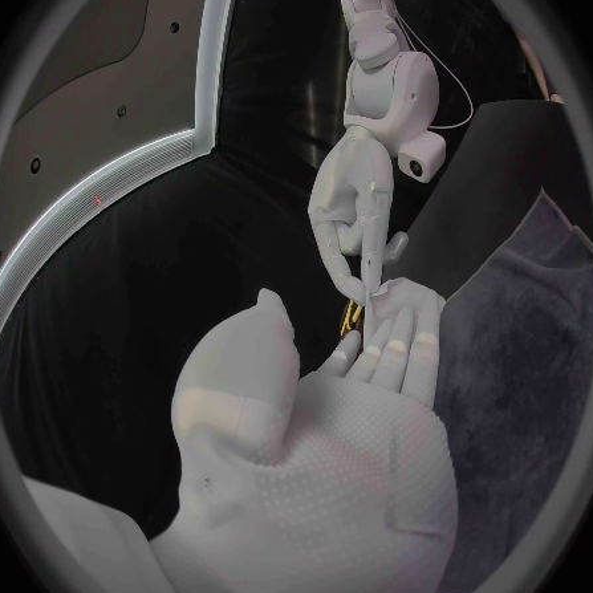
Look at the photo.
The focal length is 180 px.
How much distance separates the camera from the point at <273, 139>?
1031mm.

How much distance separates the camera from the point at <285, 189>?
1178mm.

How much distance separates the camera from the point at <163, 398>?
533mm.

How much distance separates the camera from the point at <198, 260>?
813mm.

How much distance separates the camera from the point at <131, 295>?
633mm.

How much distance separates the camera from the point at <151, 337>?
604mm.

